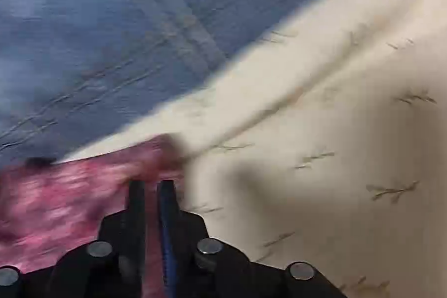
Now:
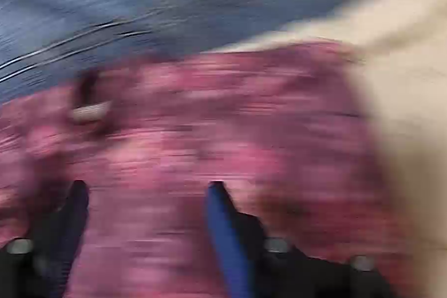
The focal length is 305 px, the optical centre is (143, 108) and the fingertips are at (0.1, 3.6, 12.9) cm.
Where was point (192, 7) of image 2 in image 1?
[47, 113]
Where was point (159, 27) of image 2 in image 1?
[26, 137]
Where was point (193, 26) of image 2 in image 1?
[53, 131]
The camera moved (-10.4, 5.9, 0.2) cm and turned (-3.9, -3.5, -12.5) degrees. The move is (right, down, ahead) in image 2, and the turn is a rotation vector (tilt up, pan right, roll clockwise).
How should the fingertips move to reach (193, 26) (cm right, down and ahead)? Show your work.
Same point in image 1: (53, 131)
Lens distortion: small
Without the rotation = (53, 131) rotated by (3.9, 3.5, 12.5) degrees = (72, 92)
Shift in x = 72 - 193 = -121 px
Pixels from centre = 72 - 143 = -71 px
Depth = (focal length * move right - pixels from centre * move ahead) / shift = (305 * (-10.4) - (-71) * 0.2) / (-121) = (-3172 - (-14.2)) / (-121) = -3157.8 / (-121) = 26.1 cm
Right of the camera ≈ 4.4 cm
Down from the camera ≈ -7.3 cm
Offset = (right, down, depth) - fingertips = (4.4, -7.3, 26.1) - (0.1, 3.6, 12.9) = (4.3, -10.9, 13.2) cm
Between the fingers? no
